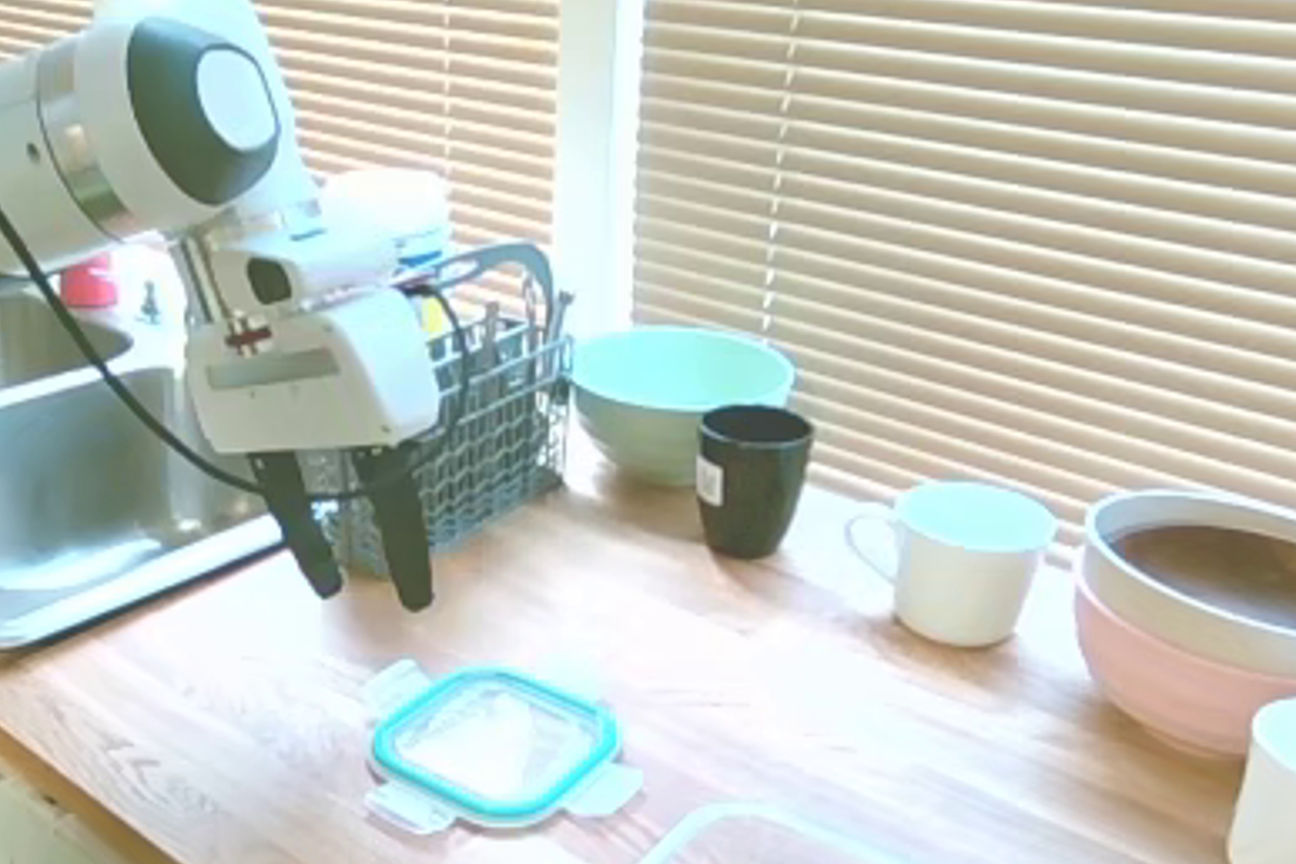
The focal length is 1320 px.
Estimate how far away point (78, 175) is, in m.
0.580
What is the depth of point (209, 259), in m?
0.676
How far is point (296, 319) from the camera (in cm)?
66.2
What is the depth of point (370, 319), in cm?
65.2
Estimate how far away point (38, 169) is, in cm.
58.3
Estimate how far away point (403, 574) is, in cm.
72.7
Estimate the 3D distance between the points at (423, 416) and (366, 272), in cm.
7.7
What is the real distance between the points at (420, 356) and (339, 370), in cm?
4.2
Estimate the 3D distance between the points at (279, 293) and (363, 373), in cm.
5.8
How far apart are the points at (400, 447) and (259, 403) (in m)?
0.097
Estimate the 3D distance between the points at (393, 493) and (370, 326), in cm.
9.8
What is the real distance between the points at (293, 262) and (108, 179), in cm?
9.9
